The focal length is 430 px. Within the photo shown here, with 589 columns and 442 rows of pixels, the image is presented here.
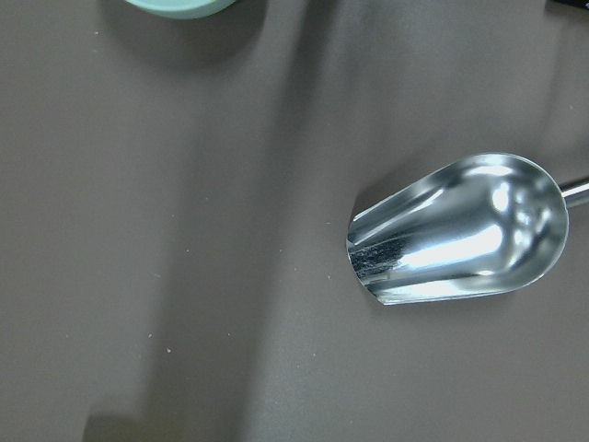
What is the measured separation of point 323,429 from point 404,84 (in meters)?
0.280

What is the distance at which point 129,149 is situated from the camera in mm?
342

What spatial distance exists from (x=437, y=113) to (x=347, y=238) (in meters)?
0.118

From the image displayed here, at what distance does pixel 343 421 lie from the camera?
0.340m

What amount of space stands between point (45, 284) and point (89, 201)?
0.260 ft

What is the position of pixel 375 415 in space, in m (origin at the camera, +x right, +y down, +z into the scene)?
(0.064, 0.156, 0.339)

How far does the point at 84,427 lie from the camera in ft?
1.158

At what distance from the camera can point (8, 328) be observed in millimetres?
353

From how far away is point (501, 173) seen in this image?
29.9 cm

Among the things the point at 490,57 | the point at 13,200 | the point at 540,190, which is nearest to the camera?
the point at 540,190

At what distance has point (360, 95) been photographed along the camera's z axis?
32.9cm

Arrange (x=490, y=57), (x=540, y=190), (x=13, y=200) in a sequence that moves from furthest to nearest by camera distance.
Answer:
(x=13, y=200) > (x=490, y=57) > (x=540, y=190)

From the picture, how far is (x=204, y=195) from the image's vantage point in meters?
0.340

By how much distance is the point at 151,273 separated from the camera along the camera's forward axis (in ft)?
1.131

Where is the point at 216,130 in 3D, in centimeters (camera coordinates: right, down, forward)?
(-6.3, -7.1, 33.7)

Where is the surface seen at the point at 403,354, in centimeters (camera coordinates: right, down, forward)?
(8.5, 10.7, 33.5)

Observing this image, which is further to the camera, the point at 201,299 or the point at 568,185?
the point at 201,299

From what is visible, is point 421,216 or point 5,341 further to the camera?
point 5,341

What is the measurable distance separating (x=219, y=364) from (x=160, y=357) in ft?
0.160

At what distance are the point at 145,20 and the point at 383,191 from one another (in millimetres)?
232

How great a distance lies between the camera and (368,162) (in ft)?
1.086

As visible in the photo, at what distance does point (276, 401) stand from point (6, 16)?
1.254 ft
